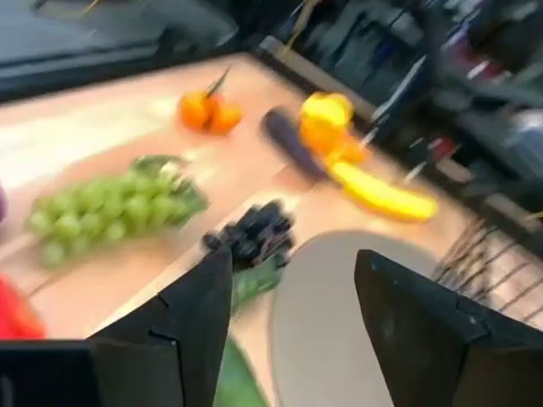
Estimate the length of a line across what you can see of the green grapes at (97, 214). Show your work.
Physical size ≈ 13.0 cm
Opposite edges: (36, 238), (192, 178)
Apparent size = √((192 - 36)² + (238 - 178)²) = 167 px
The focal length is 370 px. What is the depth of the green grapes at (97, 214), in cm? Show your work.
Depth = focal length × physical size / apparent size = 370 × 13.0 / 167 = 28.8 cm
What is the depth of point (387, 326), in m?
0.08
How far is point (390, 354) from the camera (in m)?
0.08
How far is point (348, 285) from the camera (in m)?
0.40
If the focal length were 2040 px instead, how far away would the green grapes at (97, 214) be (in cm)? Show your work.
Depth = focal length × physical size / apparent size = 2040 × 13.0 / 167 = 158.8 cm
